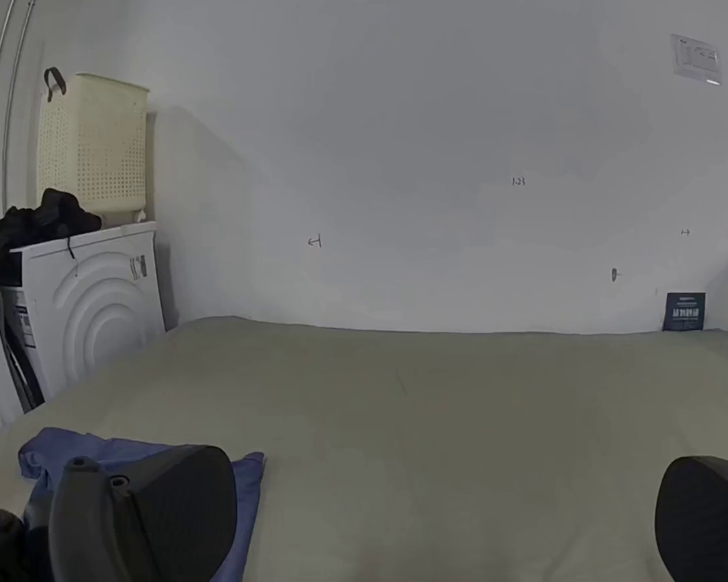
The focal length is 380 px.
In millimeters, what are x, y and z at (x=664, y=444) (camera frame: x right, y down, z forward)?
(488, 272, 458)

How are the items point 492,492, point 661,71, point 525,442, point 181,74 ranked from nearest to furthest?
point 492,492, point 525,442, point 661,71, point 181,74

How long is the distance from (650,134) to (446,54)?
0.71 metres

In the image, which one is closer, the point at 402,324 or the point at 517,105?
the point at 517,105

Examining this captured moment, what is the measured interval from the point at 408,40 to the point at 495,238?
27.59 inches

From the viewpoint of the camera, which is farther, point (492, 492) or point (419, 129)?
point (419, 129)

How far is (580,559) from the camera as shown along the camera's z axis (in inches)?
12.25

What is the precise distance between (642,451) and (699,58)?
4.343 feet

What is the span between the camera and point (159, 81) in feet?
4.12

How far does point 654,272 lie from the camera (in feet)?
3.21

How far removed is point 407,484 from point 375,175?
903 mm

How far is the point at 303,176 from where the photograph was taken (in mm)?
1195

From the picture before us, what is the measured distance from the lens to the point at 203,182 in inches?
50.81

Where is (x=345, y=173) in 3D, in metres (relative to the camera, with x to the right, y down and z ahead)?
(-0.067, -0.369, 1.159)

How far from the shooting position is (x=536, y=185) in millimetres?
1023

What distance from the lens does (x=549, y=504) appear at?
41.0 cm

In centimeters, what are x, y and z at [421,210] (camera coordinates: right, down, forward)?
(17.2, -24.7, 112.6)

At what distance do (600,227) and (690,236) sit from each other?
355 millimetres

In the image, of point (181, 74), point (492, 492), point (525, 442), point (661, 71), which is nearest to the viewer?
point (492, 492)

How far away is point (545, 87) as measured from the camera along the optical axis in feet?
3.11

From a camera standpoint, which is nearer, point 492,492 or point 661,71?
point 492,492

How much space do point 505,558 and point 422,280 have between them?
899 millimetres

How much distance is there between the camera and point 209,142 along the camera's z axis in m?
1.25
